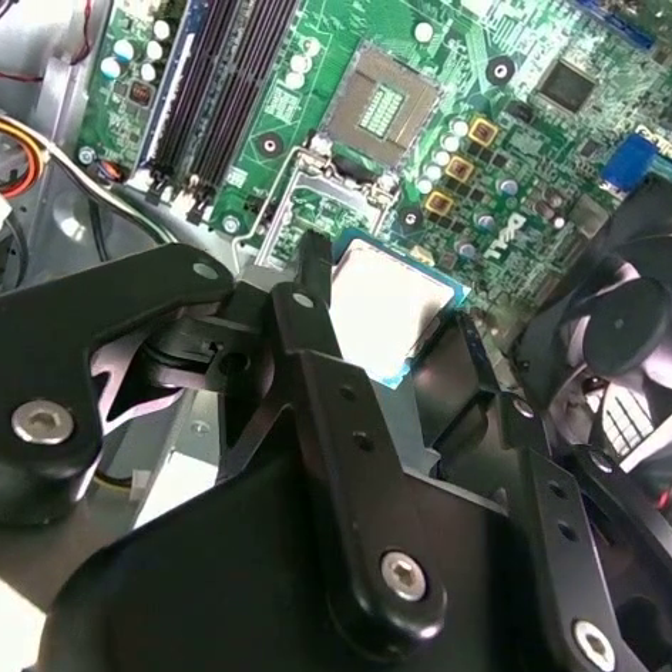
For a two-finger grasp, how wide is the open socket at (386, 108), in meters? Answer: 0.039 m
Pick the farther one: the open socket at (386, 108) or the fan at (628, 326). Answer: the open socket
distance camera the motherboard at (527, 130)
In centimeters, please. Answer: 25.2 cm
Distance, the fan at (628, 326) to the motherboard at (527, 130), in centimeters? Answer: 11.0 cm
